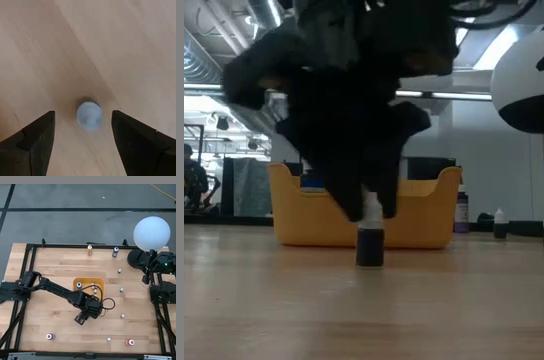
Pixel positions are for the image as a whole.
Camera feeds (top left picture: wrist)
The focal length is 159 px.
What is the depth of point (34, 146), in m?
0.060
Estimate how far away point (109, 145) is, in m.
0.141
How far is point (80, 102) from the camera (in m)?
0.139
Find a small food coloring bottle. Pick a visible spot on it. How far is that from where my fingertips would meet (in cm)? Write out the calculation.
Where the fingertips would meet: at (85, 117), depth ≈ 11.0 cm
Small food coloring bottle: at (89, 116), depth ≈ 12.1 cm
Ahead = object depth − fingertip depth = 12.1 − 11.0 = 1.1 cm
Right of the fingertips ≈ 0.4 cm
Down from the fingertips ≈ 0.1 cm
Straight-line distance = √(ahead² + right² + down²) = √(1.1² + 0.4² + 0.1²) = 1.2 cm
